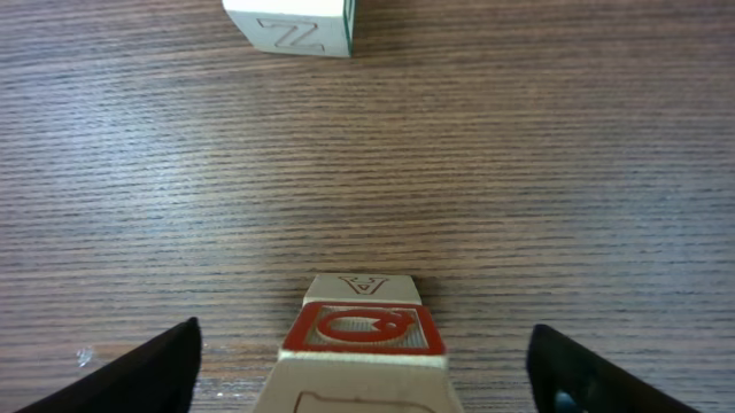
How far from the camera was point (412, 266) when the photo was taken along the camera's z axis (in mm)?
123

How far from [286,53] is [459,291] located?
0.318 feet

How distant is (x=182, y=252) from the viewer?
125mm

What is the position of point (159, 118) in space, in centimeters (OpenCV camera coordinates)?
(-6.8, -2.9, 12.4)

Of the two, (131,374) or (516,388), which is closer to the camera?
(131,374)

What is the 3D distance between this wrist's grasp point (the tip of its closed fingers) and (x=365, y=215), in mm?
42

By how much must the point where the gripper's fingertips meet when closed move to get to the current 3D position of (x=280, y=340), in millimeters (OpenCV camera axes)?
(-28, 11, 31)

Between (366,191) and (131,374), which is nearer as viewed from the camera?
(131,374)

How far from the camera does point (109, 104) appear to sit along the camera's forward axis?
124 millimetres

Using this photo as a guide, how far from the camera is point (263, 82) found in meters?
0.12

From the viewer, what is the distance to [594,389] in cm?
6.8

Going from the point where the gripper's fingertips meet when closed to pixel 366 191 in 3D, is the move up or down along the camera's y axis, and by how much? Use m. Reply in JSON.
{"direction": "up", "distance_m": 0.040}

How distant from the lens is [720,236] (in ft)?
0.39

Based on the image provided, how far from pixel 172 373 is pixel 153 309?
53mm

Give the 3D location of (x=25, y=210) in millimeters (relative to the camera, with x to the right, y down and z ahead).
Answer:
(-116, 2, 126)

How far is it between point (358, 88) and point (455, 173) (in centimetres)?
4.2

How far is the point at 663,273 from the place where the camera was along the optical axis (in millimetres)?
121

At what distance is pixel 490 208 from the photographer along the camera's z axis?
12.2 centimetres

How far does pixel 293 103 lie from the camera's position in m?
0.12

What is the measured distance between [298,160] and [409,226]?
0.04 m

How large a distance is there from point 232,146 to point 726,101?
16.0 cm

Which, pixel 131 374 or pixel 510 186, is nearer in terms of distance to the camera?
pixel 131 374

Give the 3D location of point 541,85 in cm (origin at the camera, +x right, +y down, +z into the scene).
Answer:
(5.7, -3.9, 12.0)

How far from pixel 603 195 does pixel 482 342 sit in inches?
2.45

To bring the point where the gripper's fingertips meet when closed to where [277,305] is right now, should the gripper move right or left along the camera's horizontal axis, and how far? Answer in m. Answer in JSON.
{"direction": "left", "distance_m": 0.029}
